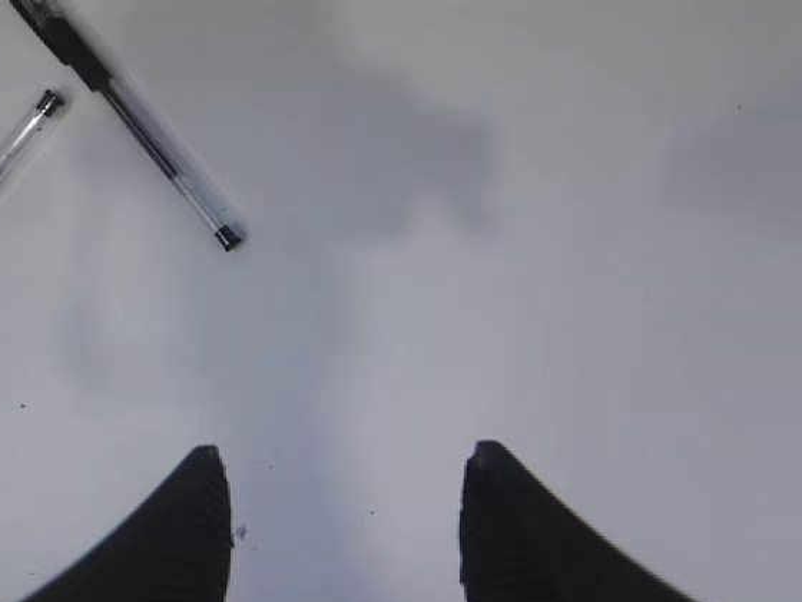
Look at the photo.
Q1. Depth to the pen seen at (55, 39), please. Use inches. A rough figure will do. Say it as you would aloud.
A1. Eleven inches

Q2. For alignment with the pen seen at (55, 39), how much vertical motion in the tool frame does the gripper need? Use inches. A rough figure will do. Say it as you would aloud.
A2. Up by two inches

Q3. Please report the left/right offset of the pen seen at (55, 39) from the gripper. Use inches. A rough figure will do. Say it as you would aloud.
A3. Left by four inches

